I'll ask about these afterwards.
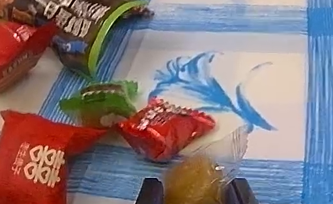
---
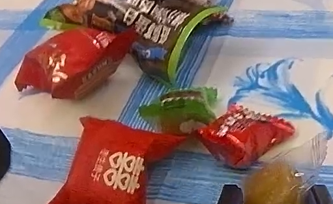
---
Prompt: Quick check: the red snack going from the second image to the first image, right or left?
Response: left

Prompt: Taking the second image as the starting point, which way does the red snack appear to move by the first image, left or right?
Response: left

